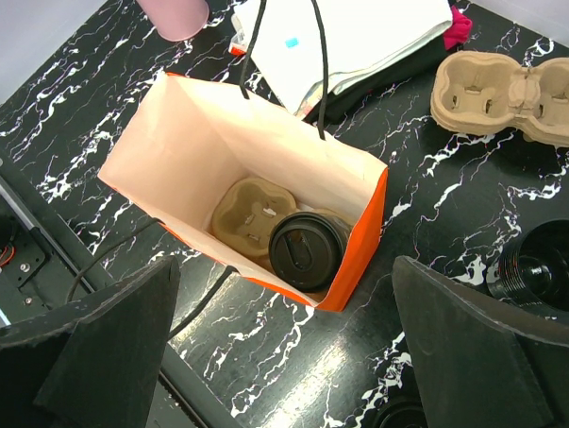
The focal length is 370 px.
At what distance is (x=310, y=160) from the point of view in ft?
1.12

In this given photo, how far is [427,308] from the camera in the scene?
4.39 inches

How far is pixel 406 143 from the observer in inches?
21.21

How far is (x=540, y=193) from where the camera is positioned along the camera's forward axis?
0.48 metres

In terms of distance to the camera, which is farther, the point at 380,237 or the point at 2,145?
the point at 2,145

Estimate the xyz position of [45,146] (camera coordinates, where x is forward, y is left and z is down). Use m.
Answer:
(0.677, 0.437, -0.123)

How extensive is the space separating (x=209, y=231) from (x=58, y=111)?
42.4 cm

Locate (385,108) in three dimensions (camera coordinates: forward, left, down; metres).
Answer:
(0.561, -0.154, -0.161)

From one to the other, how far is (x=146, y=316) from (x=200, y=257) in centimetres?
44.8

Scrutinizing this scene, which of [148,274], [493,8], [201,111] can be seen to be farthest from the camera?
[493,8]

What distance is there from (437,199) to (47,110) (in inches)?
28.01

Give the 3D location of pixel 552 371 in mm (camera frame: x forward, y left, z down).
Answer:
(59, -44, 26)

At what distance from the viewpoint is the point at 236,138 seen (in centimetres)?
40.8

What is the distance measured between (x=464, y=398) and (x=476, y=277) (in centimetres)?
43.3

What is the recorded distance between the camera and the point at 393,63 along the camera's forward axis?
537mm

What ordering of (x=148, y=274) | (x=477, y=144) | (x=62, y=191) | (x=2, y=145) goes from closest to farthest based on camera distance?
(x=148, y=274), (x=477, y=144), (x=62, y=191), (x=2, y=145)

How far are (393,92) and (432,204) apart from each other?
0.19 metres

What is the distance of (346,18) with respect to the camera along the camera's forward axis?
562mm

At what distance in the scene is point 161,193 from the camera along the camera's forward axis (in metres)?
0.38

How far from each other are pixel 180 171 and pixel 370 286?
28.4 cm

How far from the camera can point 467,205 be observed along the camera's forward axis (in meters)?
0.50

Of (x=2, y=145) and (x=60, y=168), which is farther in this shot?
(x=2, y=145)

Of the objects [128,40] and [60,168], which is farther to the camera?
[128,40]
